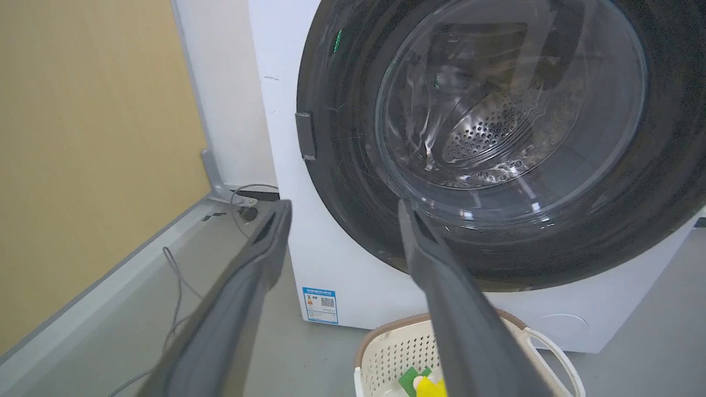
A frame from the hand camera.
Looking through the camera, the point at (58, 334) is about 60 centimetres away.
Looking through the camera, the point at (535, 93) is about 35 centimetres away.
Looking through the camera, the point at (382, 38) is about 30 centimetres away.
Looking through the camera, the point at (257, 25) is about 32 centimetres away.
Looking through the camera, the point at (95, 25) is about 60 centimetres away.
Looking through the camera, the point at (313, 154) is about 36 centimetres away.
